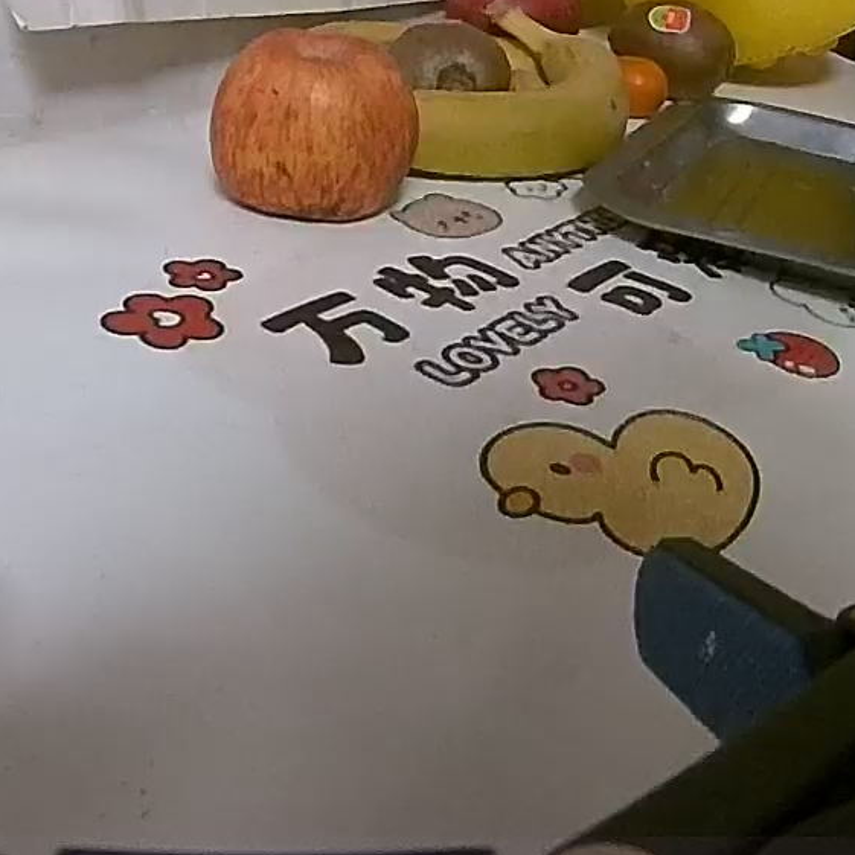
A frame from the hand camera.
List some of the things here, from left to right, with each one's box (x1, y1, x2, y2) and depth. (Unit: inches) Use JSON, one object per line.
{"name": "red apple", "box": [210, 29, 419, 221], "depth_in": 13.7}
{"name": "yellow banana", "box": [325, 21, 628, 180], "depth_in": 16.6}
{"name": "brown kiwi", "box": [389, 20, 512, 93], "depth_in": 17.0}
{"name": "brown kiwi", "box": [608, 2, 735, 99], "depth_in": 21.0}
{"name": "small orange fruit", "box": [617, 55, 669, 117], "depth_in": 20.2}

